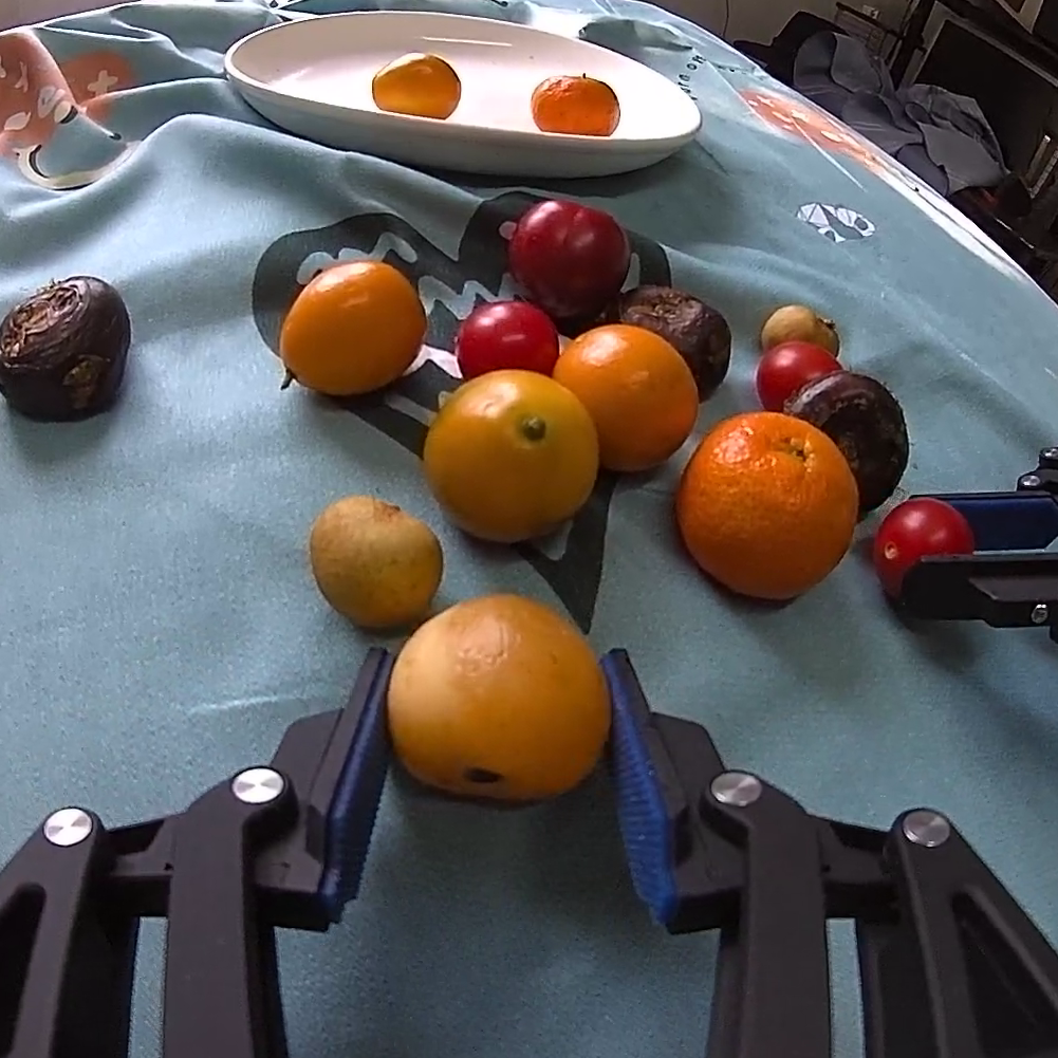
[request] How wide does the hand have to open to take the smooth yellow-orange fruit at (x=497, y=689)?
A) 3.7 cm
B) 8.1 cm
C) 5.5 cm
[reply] A)
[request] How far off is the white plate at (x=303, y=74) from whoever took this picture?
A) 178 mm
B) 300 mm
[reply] B)
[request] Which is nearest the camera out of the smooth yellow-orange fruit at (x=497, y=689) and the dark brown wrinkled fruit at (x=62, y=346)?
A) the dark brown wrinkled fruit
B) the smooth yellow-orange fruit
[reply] B)
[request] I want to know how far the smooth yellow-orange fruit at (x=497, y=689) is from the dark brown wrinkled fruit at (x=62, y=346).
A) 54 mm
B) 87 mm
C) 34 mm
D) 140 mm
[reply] D)
